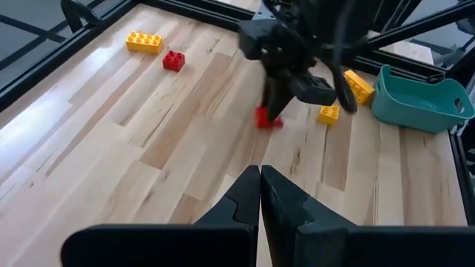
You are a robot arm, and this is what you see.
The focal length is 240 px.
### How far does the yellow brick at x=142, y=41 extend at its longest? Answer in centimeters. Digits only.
7.0

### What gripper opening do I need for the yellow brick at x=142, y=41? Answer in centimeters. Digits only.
3.6

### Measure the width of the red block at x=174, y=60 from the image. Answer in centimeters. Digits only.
3.9

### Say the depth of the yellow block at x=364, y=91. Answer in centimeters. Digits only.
45.5

